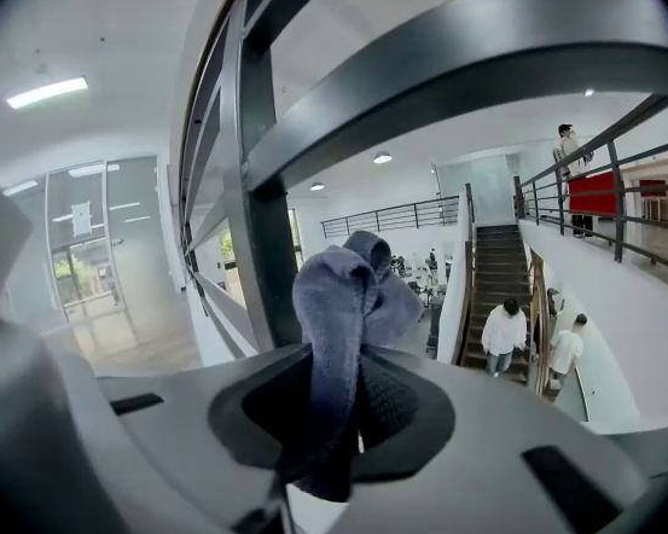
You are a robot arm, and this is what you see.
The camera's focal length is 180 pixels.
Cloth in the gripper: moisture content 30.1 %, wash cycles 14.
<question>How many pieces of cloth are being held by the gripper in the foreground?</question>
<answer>One</answer>
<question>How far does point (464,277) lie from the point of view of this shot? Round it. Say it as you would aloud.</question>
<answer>two hundred ninety-nine centimetres</answer>
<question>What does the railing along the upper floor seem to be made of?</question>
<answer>Dark-painted metal</answer>
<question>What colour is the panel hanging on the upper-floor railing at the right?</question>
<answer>The panel on the railing is red.</answer>
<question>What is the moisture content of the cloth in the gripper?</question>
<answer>The cloth's moisture content is 30.1 %.</answer>
